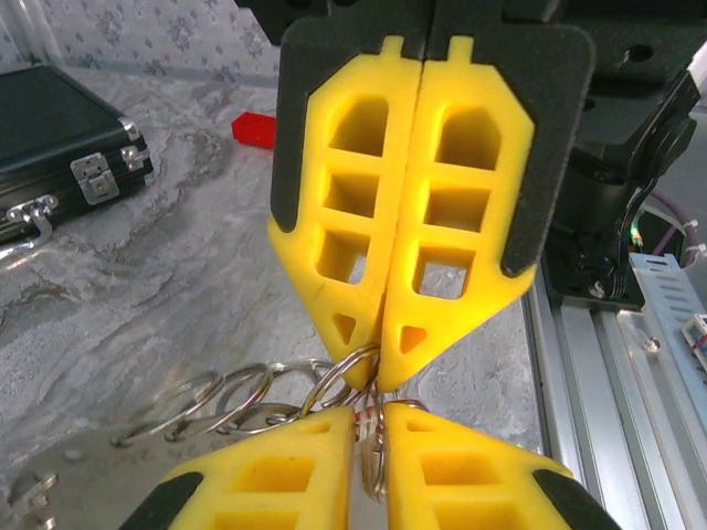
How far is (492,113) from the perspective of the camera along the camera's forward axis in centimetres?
7.1

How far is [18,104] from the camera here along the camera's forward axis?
390 mm

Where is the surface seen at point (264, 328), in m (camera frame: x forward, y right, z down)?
(0.304, -0.066, 0.044)

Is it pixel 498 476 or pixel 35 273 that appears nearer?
pixel 498 476

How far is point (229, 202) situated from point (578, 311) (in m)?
0.31

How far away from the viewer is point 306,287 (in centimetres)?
8.7

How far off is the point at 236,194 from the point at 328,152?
0.35 metres

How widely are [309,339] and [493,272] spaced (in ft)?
0.77

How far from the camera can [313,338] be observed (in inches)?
11.77

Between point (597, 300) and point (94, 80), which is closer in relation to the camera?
point (597, 300)

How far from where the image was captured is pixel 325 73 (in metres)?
0.08

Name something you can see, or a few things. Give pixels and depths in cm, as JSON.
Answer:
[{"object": "flat black case", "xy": [55, 133], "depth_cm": 35.3}]

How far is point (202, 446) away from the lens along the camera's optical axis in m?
0.24

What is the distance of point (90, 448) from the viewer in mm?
240

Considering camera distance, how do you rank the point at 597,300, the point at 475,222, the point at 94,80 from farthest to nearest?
the point at 94,80 > the point at 597,300 > the point at 475,222

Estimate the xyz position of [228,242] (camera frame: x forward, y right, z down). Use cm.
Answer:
(36.6, -11.1, -2.0)

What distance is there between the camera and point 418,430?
7.9 cm
